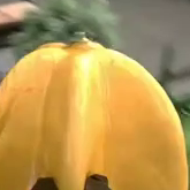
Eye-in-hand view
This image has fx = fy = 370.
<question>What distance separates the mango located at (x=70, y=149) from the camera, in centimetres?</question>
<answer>9.4 centimetres.</answer>
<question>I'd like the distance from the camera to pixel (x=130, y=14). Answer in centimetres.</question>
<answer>296.0 centimetres.</answer>
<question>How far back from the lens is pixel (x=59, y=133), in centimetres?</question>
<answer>9.6 centimetres.</answer>
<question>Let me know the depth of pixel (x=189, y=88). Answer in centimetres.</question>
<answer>222.7 centimetres.</answer>
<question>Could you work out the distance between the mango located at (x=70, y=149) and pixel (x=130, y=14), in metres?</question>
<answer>2.942 metres.</answer>
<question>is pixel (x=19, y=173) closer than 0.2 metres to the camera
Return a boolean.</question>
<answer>True</answer>
